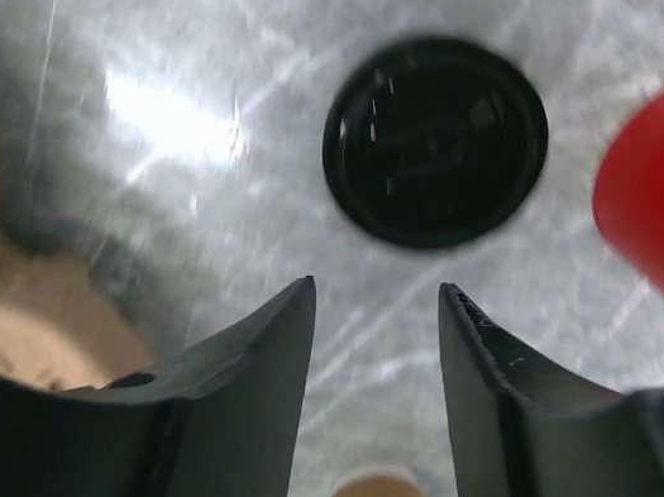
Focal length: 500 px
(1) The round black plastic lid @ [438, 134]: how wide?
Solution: roughly 8.9 cm
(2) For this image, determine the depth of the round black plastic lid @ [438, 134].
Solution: roughly 20.8 cm
